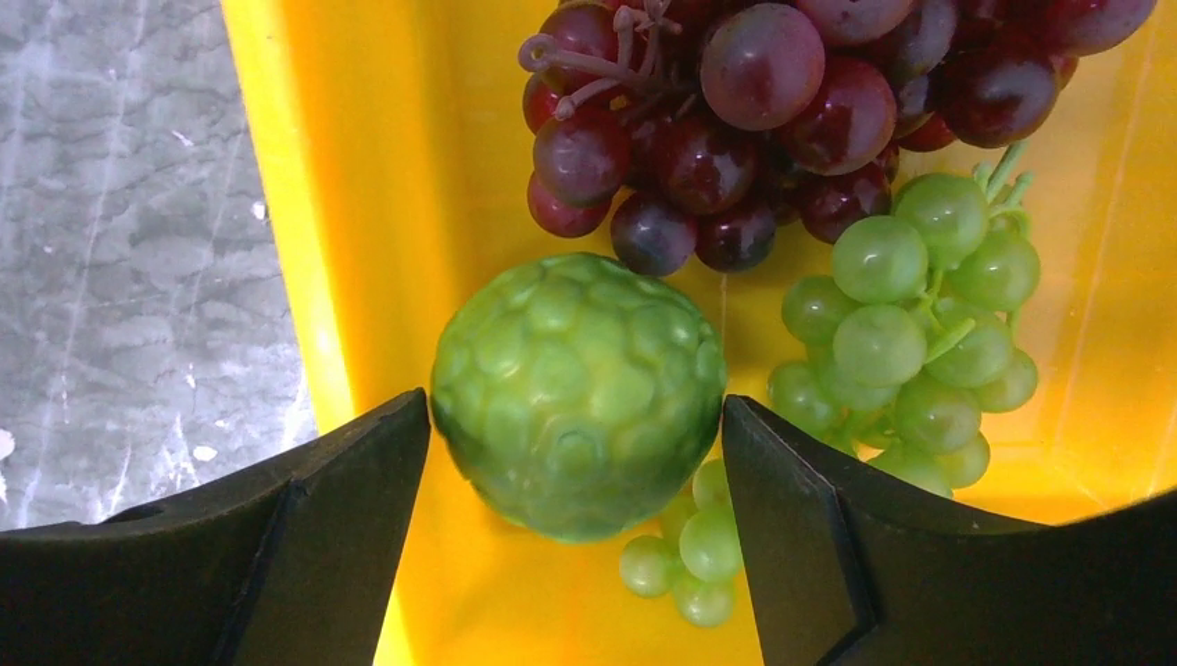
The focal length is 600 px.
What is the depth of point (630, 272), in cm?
13.7
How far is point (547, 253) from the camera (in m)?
0.179
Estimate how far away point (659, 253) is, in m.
0.133
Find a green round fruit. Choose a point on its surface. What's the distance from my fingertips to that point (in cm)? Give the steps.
Where the fingertips would meet: pixel (576, 406), depth: about 14.9 cm
Green round fruit: pixel (582, 368), depth: about 11.8 cm
Forward = object depth - fingertip depth = 11.8 - 14.9 = -3.1 cm
Right of the fingertips: about 0.2 cm
Down from the fingertips: about -1.1 cm
Total distance = sqrt(forward^2 + right^2 + down^2) = sqrt((-3.1)^2 + 0.2^2 + (-1.1)^2) = 3.3 cm
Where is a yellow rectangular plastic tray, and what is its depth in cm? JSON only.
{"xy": [382, 79], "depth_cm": 13.6}
